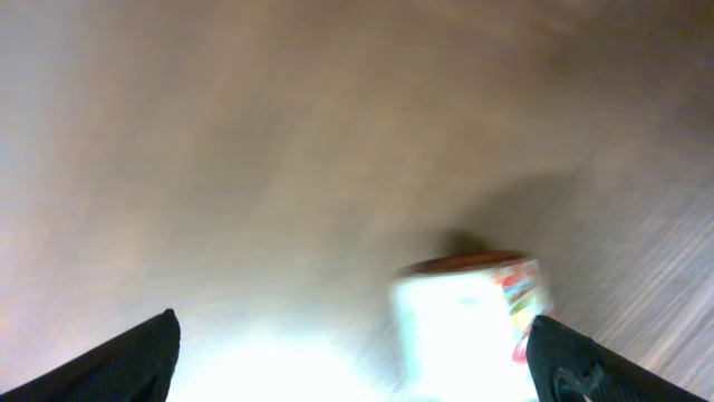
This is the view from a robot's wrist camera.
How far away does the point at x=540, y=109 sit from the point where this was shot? approx. 21 cm
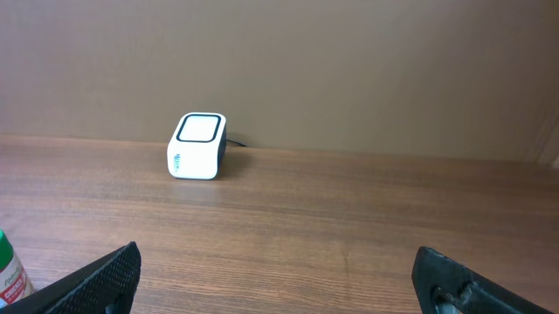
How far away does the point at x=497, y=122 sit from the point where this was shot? approx. 57 cm
